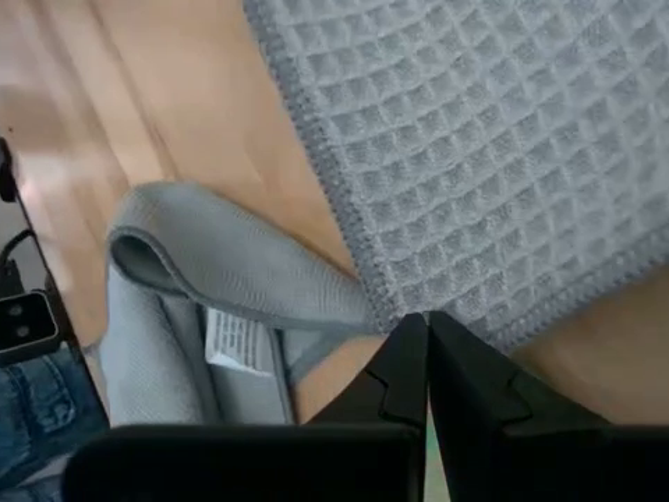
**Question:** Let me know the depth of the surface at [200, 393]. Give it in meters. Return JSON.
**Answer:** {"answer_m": 0.192}

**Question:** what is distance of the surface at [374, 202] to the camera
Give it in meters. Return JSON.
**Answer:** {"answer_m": 0.121}

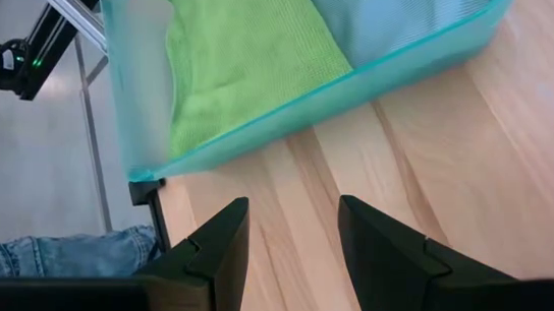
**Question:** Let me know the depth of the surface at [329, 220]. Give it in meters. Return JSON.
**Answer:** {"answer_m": 0.219}

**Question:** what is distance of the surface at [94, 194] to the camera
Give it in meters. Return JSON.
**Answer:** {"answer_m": 2.102}

